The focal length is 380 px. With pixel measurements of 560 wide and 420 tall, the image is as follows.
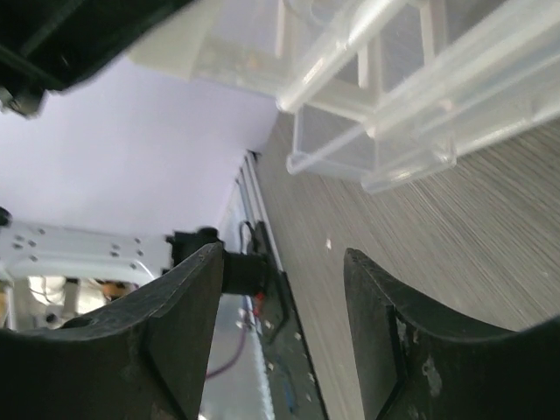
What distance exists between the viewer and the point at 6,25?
0.149 meters

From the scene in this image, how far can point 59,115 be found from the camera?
67.0cm

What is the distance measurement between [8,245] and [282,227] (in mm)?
336

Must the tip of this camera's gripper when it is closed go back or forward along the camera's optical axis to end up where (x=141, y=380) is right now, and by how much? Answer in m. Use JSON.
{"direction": "back", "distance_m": 0.081}

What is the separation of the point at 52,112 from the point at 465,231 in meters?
0.688

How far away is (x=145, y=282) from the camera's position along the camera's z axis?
48.4cm

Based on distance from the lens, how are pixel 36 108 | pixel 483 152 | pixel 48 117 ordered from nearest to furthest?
pixel 36 108 → pixel 483 152 → pixel 48 117

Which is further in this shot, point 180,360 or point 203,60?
point 203,60

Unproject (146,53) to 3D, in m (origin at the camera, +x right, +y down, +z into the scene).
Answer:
(-0.062, -0.073, 0.178)

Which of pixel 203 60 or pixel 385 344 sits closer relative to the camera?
pixel 385 344

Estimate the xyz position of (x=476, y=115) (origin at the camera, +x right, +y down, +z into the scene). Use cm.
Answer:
(13.9, -6.6, 26.2)

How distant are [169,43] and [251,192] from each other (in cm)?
54.2

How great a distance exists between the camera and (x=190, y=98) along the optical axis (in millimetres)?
699

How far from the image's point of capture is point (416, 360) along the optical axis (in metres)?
0.064

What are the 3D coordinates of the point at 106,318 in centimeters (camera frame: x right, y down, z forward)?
(-3.5, 2.2, 7.7)

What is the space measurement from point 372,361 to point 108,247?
44.2 centimetres

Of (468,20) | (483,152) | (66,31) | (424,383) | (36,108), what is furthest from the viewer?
(468,20)

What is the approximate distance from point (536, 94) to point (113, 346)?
266mm

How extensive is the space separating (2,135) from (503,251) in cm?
78.0

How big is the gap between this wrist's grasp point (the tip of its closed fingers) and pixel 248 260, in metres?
0.403

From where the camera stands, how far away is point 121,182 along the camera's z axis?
77.5 centimetres

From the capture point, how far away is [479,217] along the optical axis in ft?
0.820

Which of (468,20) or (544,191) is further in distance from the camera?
(468,20)

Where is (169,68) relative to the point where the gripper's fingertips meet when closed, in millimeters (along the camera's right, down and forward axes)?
(-56, -88, 41)

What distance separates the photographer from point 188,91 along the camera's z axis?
690mm

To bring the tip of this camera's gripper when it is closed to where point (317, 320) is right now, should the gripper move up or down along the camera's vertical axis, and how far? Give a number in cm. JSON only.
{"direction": "down", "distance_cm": 10.6}

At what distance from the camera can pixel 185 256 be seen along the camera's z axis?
50.1 centimetres
